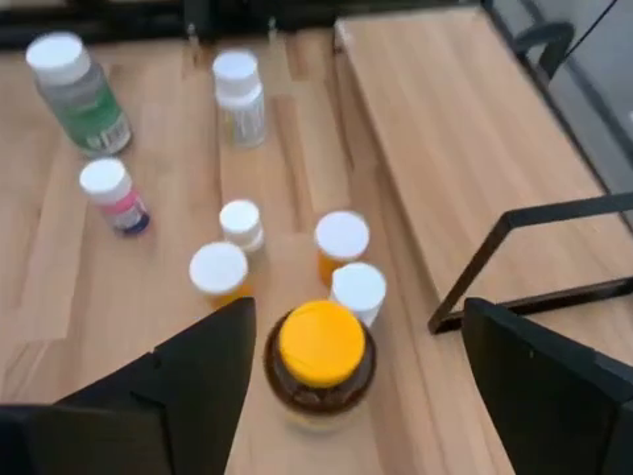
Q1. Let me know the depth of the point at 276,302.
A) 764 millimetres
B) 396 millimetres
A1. B

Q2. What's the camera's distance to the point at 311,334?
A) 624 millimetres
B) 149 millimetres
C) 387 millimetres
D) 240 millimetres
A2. D

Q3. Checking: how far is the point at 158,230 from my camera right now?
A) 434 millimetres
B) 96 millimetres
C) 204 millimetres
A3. A

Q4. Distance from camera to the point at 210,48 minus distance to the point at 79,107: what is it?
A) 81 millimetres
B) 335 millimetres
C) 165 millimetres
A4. C

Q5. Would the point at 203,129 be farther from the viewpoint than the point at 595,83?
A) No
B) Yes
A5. A

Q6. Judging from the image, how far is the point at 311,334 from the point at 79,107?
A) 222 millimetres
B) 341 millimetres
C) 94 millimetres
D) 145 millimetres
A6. B

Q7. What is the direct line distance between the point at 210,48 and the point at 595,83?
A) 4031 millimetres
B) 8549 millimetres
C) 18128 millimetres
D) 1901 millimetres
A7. D

